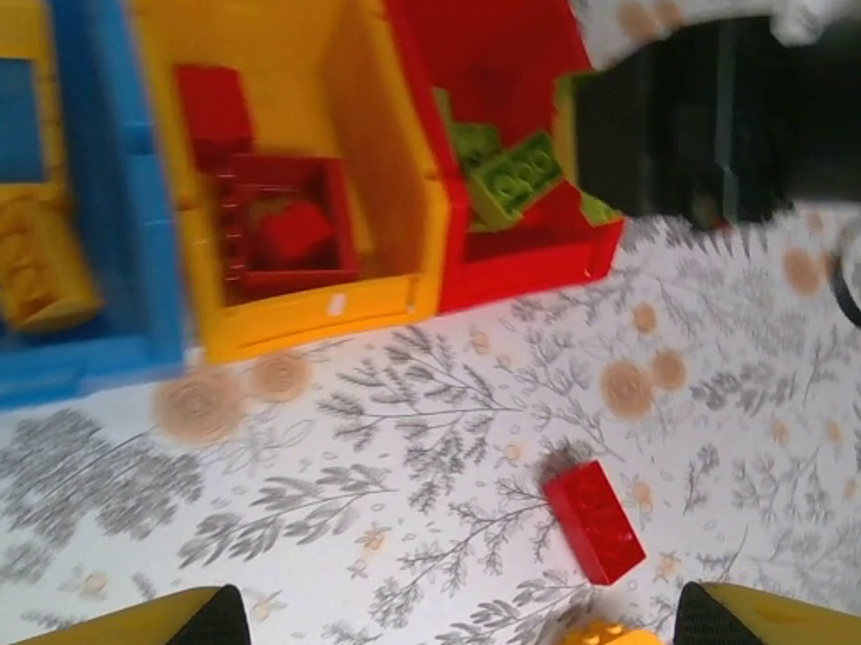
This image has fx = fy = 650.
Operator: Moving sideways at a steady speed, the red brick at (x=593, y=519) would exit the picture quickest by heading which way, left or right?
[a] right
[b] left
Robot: a
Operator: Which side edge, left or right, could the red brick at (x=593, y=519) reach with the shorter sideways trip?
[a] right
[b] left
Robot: a
